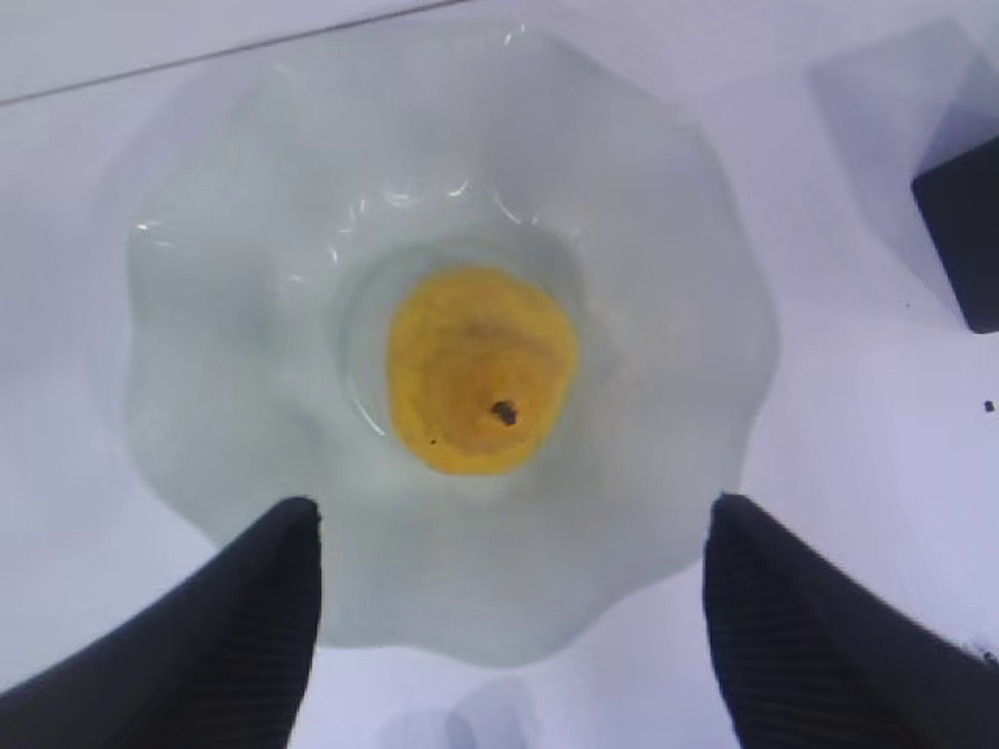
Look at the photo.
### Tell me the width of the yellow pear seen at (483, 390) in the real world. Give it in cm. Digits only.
7.3

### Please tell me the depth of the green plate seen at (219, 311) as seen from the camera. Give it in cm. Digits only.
28.4

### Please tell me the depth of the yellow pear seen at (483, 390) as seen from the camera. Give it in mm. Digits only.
294

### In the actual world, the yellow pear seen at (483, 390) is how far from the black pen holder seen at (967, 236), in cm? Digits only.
19.9

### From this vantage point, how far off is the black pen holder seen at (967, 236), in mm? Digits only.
304

